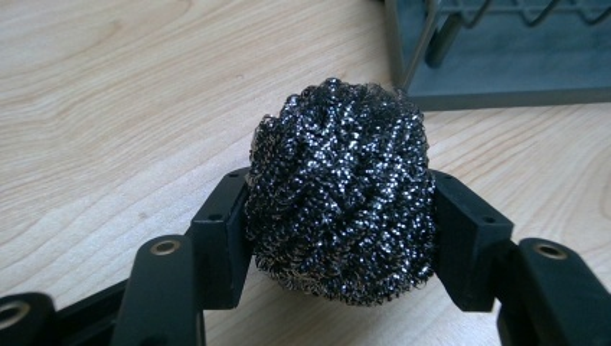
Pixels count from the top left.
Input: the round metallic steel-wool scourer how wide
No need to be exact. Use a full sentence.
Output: The true width of the round metallic steel-wool scourer is 5 centimeters.
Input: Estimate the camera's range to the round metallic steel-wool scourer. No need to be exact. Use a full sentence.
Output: The round metallic steel-wool scourer lies at roughly 7 centimeters from the camera.
